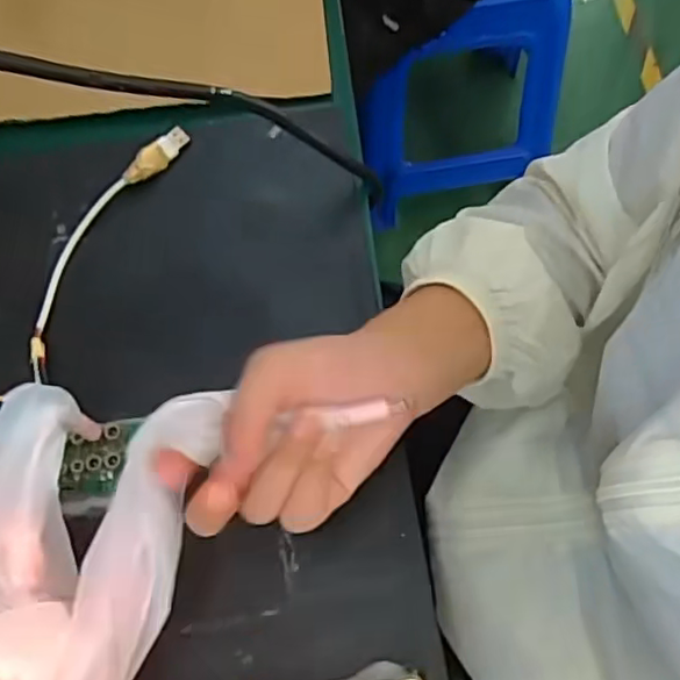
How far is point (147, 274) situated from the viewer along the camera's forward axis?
48.7 centimetres

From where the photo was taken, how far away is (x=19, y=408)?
0.351 metres

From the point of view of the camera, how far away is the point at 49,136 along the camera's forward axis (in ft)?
1.652

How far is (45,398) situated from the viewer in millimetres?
353

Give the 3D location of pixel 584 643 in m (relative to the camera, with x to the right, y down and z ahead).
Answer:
(0.156, 0.193, 0.444)

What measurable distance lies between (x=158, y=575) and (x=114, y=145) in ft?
1.019

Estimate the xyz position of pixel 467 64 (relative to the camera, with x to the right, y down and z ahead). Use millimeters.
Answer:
(257, -549, 1391)

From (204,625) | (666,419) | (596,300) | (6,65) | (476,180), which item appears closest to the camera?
(666,419)

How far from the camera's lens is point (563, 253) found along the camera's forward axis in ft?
1.401

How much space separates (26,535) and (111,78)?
0.222 metres

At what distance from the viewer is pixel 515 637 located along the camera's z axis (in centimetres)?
46.2

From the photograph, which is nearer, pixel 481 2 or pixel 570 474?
pixel 570 474

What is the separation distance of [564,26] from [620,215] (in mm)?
810

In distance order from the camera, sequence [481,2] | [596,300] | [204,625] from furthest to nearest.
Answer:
[481,2] → [596,300] → [204,625]

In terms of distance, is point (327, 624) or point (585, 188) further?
point (585, 188)

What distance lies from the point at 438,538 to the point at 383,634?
0.143 m

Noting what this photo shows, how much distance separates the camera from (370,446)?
0.342m

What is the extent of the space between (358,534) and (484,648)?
6.06 inches

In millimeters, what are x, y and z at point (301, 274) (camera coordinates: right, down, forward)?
(-27, -48, 522)

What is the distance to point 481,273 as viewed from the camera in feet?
1.301

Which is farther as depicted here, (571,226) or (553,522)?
(553,522)

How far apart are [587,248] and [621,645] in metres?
0.246

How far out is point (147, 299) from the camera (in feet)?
1.623
